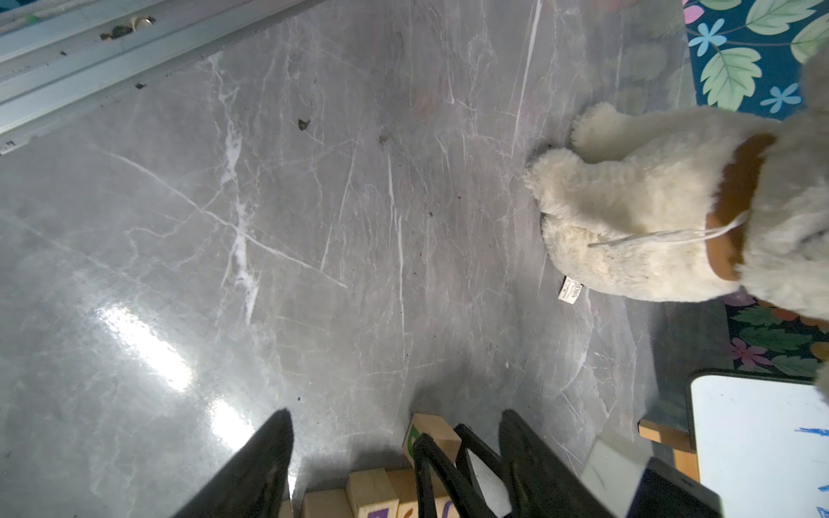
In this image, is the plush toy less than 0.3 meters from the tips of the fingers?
yes

